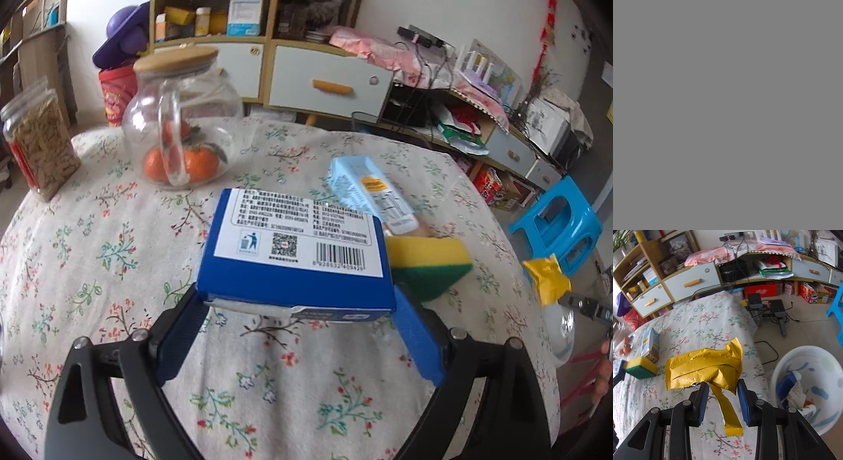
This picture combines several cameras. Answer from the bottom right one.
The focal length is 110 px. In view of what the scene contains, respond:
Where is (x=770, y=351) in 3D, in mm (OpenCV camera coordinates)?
(225, 31, 552)

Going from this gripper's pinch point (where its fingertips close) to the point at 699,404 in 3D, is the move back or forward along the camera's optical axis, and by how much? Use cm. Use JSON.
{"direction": "back", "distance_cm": 5.3}

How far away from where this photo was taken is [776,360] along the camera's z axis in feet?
1.69

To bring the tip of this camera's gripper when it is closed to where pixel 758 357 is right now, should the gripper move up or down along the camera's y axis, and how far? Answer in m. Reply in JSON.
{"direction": "up", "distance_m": 0.023}

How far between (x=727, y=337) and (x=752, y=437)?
0.20 meters

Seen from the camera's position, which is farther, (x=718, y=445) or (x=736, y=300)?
(x=736, y=300)

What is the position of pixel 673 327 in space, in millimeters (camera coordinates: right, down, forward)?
(-169, -57, 309)

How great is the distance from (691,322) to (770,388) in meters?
0.26

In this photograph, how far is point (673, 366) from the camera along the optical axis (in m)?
0.13

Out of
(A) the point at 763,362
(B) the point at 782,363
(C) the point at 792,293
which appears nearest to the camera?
(B) the point at 782,363

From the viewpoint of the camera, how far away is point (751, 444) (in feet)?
0.35

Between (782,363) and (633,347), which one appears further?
(633,347)

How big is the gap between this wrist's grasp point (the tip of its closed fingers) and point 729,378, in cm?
2.2

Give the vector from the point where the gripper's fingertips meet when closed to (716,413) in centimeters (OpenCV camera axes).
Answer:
(-1.4, 6.1, 2.3)

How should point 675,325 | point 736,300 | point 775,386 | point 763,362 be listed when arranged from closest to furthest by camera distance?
point 775,386, point 675,325, point 736,300, point 763,362

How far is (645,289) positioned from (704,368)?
96.1cm

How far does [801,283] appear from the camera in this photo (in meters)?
0.69

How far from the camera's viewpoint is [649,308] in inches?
28.48

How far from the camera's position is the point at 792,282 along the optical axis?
0.72 m

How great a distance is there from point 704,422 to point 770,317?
711mm

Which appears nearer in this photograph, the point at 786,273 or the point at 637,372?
the point at 637,372

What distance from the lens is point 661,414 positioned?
0.194 feet

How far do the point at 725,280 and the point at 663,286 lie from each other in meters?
0.45

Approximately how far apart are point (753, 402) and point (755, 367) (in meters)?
0.11

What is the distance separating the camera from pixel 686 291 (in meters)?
0.68

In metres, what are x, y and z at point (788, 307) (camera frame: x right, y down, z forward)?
(0.469, -0.296, 0.718)

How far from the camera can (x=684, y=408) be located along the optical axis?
6.4 centimetres
